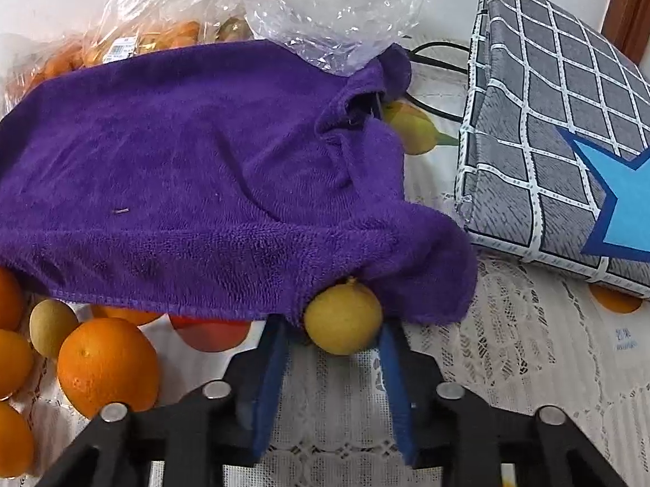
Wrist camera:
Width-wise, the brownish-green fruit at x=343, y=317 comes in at 2.5 cm.
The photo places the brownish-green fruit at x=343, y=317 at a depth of 10.6 cm.
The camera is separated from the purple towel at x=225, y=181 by 17.0 cm.
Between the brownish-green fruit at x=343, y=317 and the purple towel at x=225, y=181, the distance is 10.2 cm.
